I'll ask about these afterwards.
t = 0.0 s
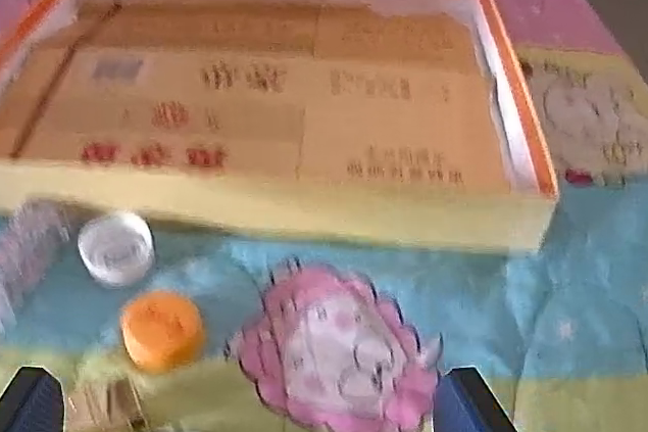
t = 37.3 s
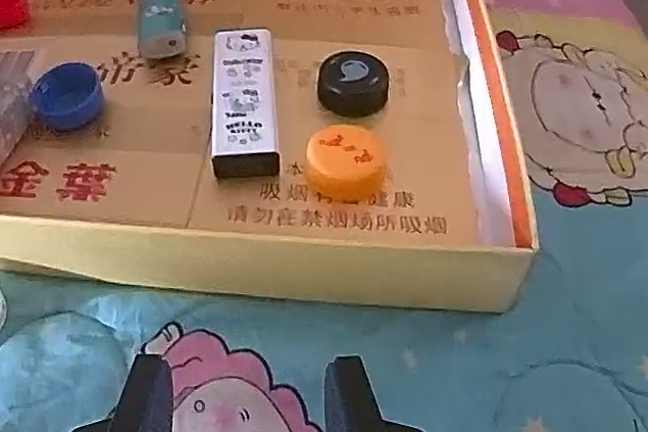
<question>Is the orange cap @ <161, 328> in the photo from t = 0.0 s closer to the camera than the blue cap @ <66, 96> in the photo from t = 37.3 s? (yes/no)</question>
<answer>Yes</answer>
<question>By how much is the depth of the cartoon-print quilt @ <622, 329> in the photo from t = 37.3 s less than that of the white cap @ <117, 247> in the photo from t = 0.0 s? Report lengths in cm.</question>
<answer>7.7</answer>
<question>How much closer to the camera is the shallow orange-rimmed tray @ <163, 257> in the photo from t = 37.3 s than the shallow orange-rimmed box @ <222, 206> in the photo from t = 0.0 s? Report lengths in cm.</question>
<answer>7.1</answer>
